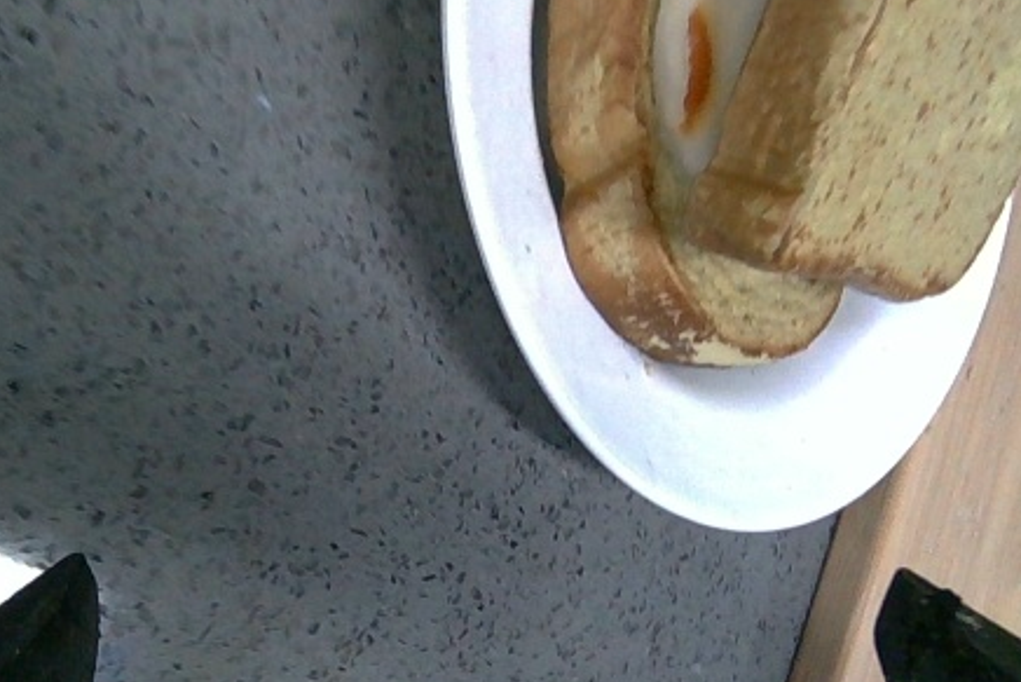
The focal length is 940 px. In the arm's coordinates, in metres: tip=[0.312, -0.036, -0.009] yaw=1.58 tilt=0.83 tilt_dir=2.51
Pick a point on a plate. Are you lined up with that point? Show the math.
Plate: pixel (776, 446)
Going straight down, the gripper lands at: (211, 566)
Gap right in the image ~ 0.132 m
Gap up in the image ~ 0.029 m
Image right, in the arm's axes = (cos(yaw), sin(yaw)) = (cos(1.58), sin(1.58)) = (-0.009, 1.000)
Image up, in the arm's axes = (-sin(yaw), cos(yaw)) = (-1.000, -0.009)
Move = gap right * image right + gap up * image up = 0.132 * (-0.009, 1.000) + 0.029 * (-1.000, -0.009) = (-0.030, 0.132) m
New position = tip + move = (0.312, -0.036) + (-0.030, 0.132) = (0.282, 0.096) m
Length of the move = sqrt((-0.030)**2 + 0.132**2) = 0.135 m
Lined up (within 0.02 m)? 0.135 >= 0.02, so no
